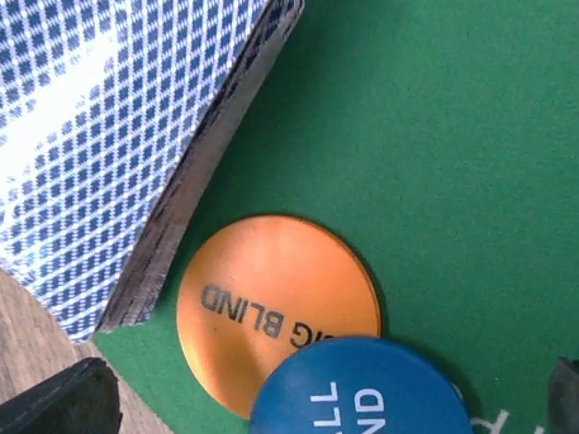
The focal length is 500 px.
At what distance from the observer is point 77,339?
10.0 cm

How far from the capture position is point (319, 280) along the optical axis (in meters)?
0.11

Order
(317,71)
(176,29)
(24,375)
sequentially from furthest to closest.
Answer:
(24,375) > (317,71) > (176,29)

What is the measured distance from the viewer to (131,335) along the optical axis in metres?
0.13

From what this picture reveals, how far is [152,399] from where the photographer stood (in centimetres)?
12.9

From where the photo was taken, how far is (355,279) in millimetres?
107

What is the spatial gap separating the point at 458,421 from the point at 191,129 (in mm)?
79

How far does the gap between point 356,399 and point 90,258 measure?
0.199ft

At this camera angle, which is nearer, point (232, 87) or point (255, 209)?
point (232, 87)

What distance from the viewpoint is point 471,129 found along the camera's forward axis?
0.10 meters

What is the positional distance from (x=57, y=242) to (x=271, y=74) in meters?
0.06

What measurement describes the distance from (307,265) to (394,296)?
0.02 metres

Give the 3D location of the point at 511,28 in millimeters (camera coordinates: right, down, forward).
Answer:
(45, -39, 97)

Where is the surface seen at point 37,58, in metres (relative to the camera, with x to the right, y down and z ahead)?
(-0.046, -0.029, 0.092)

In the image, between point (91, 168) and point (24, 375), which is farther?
point (24, 375)

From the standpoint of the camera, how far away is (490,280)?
0.330 feet

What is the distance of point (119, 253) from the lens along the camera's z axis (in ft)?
0.31

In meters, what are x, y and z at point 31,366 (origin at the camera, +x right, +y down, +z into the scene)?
(-0.073, 0.042, 0.144)

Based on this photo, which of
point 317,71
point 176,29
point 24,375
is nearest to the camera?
point 176,29

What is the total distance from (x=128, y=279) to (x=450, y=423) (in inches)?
2.86

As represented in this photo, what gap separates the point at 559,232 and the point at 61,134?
0.10 m

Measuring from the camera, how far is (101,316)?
10.0cm

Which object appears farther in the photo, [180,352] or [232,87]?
[180,352]
